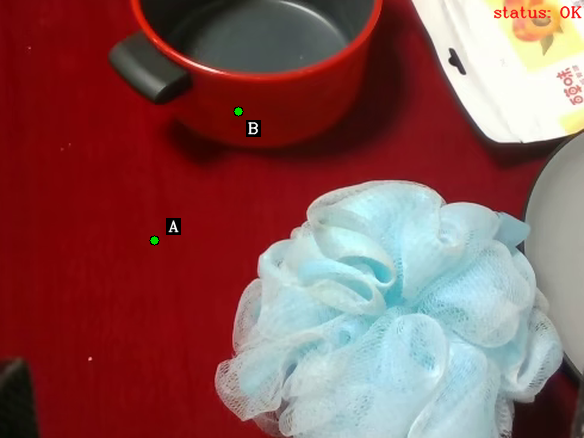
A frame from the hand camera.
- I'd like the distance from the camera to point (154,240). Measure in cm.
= 41.6
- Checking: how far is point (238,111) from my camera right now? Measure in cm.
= 41.6
